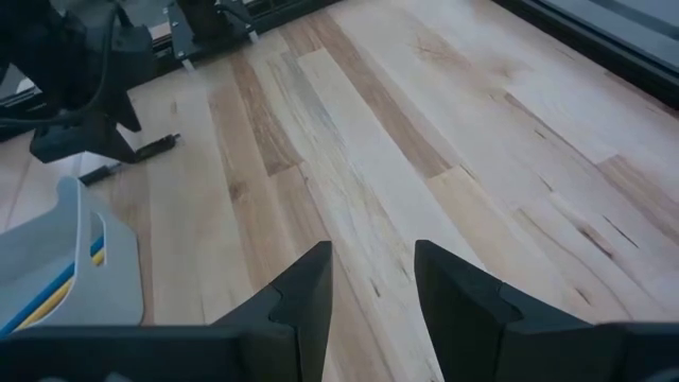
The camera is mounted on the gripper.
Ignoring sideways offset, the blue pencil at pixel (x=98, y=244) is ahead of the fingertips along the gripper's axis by 0.17 metres.
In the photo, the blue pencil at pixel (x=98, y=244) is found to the left of the gripper.
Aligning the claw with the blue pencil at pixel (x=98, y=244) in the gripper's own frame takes 0.22 metres to the left and 0.09 metres down.
